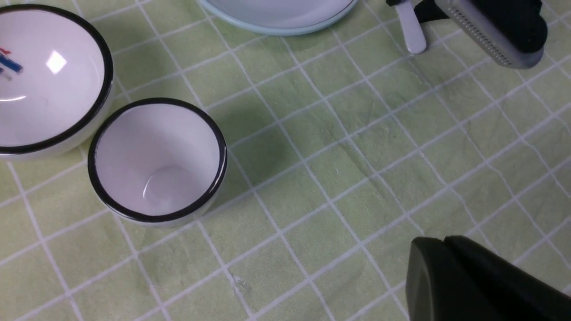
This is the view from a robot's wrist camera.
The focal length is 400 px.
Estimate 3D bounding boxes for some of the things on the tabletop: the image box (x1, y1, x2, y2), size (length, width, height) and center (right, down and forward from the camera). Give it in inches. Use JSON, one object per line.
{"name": "white bowl with black rim", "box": [88, 98, 228, 228], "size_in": [3.0, 3.0, 3.0], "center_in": [-3.1, 0.5, 10.6]}

